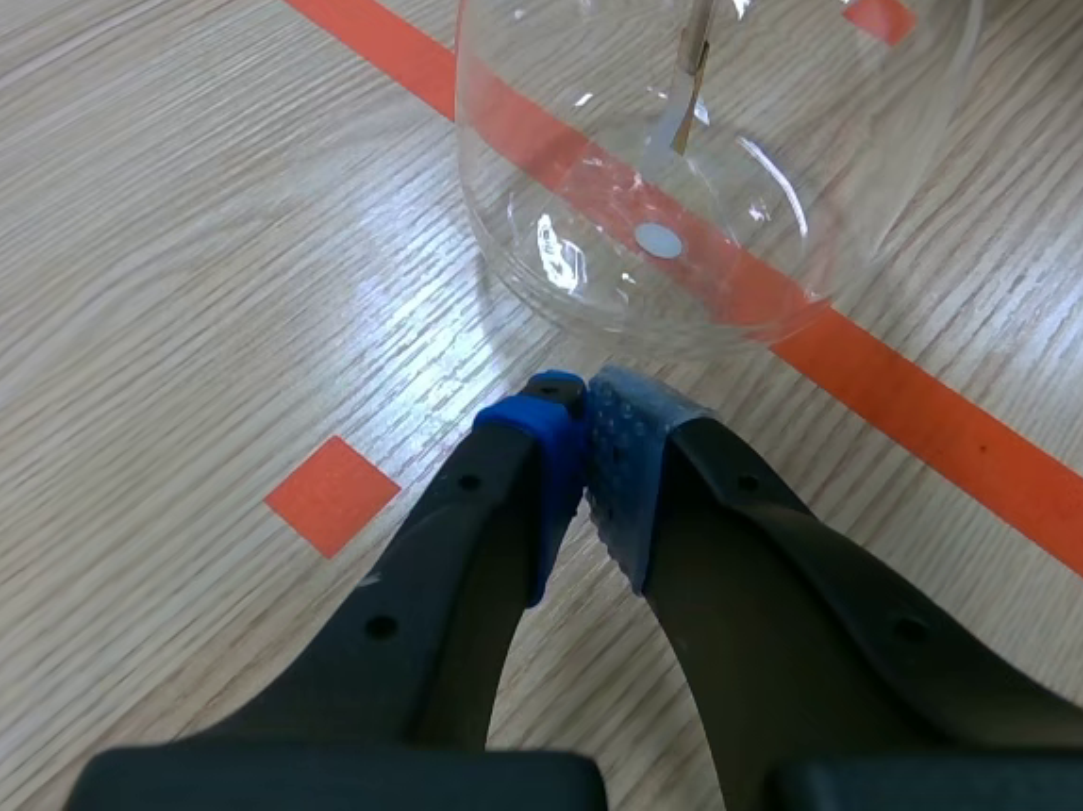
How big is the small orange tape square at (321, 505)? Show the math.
Real span ≈ 1.9 cm
Endpoints: (297, 530), (366, 460)
Apparent span = √((366 − 297)² + (530 − 460)²) = 98 px
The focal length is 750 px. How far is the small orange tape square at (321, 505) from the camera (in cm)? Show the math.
Distance = focal length × real span ÷ apparent span = 750 × 1.9 ÷ 98 = 14.5 cm
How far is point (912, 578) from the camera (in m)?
0.142
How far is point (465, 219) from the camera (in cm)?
18.7
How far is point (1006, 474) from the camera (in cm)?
15.3
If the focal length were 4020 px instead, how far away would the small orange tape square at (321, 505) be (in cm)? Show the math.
Distance = focal length × real span ÷ apparent span = 4020 × 1.9 ÷ 98 = 77.9 cm
